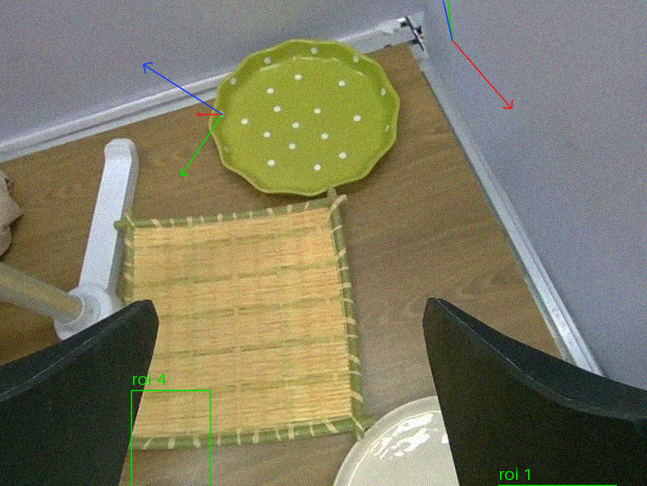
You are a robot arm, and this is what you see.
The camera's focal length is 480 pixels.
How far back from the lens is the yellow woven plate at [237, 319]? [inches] 16.9
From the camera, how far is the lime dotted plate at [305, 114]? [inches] 19.9
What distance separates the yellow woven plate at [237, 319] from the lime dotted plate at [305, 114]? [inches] 9.0
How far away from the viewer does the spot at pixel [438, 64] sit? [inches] 21.5
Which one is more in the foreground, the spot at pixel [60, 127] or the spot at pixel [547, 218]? spot at pixel [547, 218]
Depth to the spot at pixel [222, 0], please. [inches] 18.7
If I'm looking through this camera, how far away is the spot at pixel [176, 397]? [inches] 15.7
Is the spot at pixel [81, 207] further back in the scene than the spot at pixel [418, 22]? No
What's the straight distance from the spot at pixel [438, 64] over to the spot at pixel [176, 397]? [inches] 17.6
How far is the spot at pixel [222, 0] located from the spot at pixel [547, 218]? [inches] 15.1
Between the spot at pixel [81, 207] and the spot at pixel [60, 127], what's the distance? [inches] 4.6
